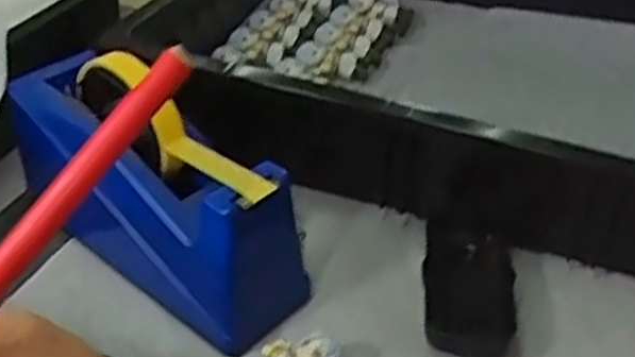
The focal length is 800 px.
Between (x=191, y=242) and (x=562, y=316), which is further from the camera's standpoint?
(x=562, y=316)

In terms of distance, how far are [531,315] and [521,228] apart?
6.4cm

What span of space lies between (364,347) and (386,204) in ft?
0.389

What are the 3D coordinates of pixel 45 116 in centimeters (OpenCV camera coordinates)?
(-16.4, -3.7, 48.2)

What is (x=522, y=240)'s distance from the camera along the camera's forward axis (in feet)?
1.710

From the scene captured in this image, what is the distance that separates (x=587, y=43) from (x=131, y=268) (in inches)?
17.92

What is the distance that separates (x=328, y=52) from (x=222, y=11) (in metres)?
0.146

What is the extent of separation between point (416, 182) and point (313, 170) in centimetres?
7.4

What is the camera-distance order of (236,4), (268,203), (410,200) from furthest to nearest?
(236,4) → (410,200) → (268,203)

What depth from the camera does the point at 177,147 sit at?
45.2cm

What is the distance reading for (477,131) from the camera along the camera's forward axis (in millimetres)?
476

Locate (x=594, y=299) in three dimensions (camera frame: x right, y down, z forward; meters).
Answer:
(0.173, 0.076, 0.497)

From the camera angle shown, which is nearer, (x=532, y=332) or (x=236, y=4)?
(x=532, y=332)

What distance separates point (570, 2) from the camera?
2.279ft

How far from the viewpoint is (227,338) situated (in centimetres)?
44.5

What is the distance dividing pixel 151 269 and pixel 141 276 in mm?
16

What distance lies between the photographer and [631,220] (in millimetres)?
479

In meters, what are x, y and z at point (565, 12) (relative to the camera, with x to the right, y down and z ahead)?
(0.226, -0.152, 0.719)

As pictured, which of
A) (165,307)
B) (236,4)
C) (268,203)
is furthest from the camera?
(236,4)

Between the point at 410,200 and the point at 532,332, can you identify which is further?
the point at 410,200

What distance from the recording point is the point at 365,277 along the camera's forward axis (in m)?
0.512

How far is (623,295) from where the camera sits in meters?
0.502

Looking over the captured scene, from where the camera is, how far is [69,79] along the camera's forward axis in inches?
19.38
